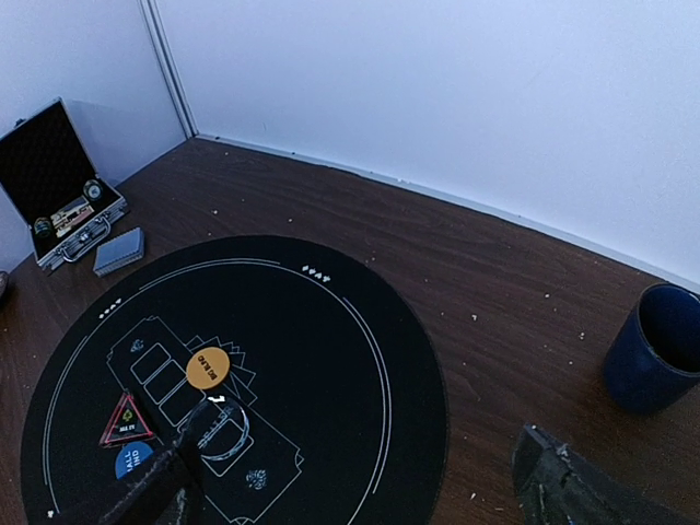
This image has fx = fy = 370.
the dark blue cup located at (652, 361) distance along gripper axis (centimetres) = 9
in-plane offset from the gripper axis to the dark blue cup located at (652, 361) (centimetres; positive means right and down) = +21, +6
